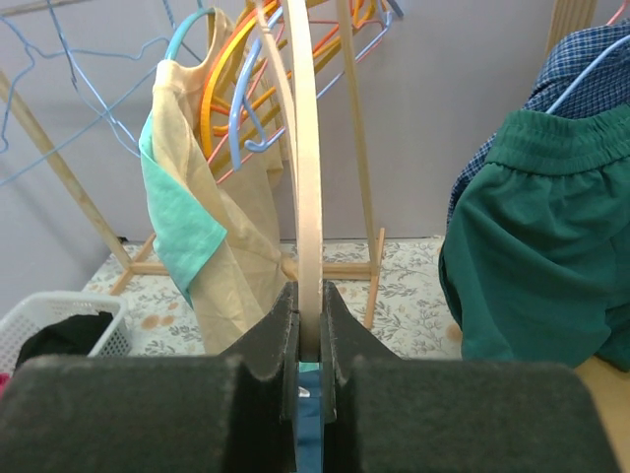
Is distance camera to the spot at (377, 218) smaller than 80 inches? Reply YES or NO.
YES.
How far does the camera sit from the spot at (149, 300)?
33.9 inches.
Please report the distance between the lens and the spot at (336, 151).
30.4 inches.
